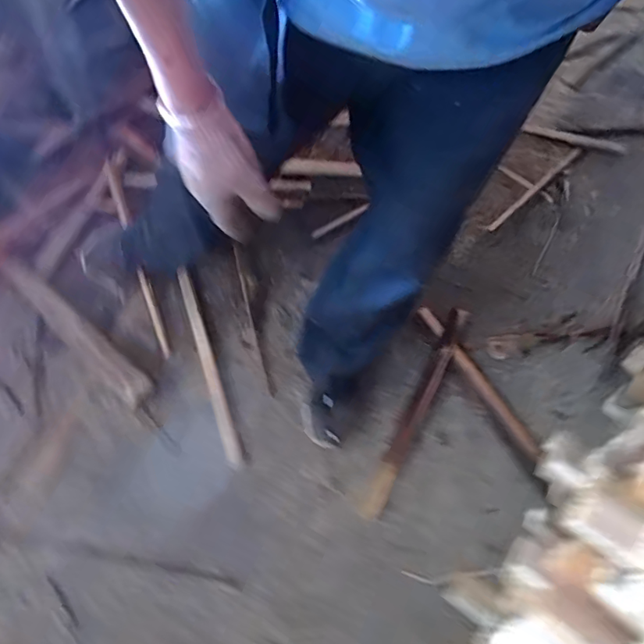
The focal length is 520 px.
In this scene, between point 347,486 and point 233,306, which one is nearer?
point 347,486

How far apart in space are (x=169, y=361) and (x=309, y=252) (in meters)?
0.418

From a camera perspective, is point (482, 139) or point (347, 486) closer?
point (482, 139)

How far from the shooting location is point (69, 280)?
1160 millimetres

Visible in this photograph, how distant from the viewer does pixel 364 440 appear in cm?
105.2

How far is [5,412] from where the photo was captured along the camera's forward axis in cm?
99.6

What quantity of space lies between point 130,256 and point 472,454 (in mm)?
847

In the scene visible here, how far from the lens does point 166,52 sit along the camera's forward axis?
1.428ft

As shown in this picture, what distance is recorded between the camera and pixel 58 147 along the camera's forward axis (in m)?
1.285

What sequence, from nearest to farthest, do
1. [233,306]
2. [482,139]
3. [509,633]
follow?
[509,633] < [482,139] < [233,306]

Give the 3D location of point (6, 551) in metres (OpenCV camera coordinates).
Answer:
(-0.533, 0.388, 0.863)

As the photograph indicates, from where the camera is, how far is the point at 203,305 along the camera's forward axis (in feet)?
3.820

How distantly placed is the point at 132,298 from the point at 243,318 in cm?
25.3

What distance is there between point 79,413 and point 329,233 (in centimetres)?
68.0

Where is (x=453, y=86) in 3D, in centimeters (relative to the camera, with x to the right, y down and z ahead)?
(13.7, -24.7, 55.6)

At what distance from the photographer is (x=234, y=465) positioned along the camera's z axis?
100.5cm

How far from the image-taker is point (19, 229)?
1.170 meters

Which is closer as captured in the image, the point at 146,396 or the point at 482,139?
the point at 482,139

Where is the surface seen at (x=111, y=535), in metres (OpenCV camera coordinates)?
(-0.372, 0.376, 0.907)

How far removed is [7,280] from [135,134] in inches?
19.75

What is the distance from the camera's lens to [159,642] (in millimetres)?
822

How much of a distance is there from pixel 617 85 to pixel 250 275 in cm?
129.7

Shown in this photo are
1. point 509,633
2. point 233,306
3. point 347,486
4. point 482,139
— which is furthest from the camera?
point 233,306
